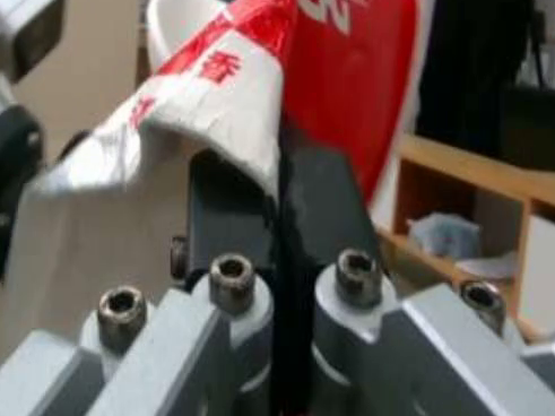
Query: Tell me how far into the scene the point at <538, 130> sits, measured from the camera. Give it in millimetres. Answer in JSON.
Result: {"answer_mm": 1684}
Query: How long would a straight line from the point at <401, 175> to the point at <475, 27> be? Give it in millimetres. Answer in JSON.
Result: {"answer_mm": 770}
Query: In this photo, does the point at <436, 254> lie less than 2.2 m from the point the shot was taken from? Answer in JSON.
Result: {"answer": true}
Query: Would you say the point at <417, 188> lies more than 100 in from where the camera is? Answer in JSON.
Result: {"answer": false}
